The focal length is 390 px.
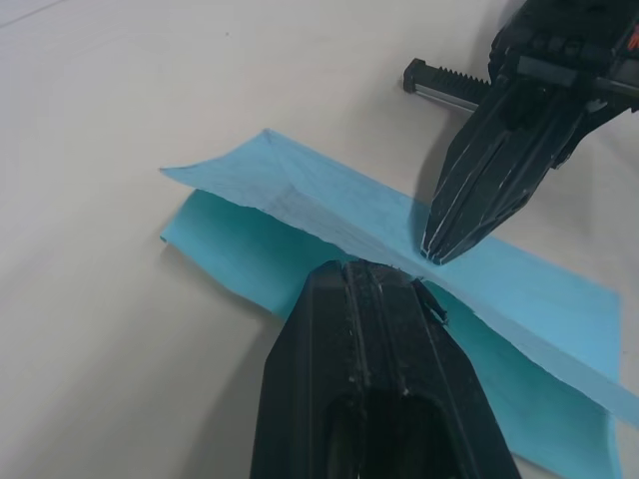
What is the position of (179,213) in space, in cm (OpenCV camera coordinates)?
(-4.2, -0.8, 11.7)

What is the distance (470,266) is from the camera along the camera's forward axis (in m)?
0.121

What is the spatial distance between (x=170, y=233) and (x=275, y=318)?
0.039 meters

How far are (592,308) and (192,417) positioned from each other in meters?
0.122

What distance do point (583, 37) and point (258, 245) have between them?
0.117 metres

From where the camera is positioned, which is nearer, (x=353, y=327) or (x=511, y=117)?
(x=353, y=327)

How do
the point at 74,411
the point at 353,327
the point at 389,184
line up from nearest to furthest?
the point at 353,327 < the point at 74,411 < the point at 389,184

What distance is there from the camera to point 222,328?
106 mm

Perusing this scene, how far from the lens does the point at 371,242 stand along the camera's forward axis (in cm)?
11.6

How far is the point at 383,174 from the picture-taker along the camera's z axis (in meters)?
0.148

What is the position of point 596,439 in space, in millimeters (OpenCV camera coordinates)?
(63, 46, 89)

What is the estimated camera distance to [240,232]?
10.9 cm

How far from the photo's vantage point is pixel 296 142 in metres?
0.151

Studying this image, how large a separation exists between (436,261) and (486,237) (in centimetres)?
2.8

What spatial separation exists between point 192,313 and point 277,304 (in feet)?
0.083

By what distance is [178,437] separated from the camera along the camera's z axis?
0.095 metres

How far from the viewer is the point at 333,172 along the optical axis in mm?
140

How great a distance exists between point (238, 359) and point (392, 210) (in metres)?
0.064

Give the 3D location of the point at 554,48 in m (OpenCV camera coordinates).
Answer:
(0.074, -0.060, 0.122)

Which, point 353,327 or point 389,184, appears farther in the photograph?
point 389,184

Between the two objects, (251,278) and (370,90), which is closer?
(251,278)

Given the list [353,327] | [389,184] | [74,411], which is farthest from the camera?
[389,184]

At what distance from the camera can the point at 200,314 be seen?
108 millimetres
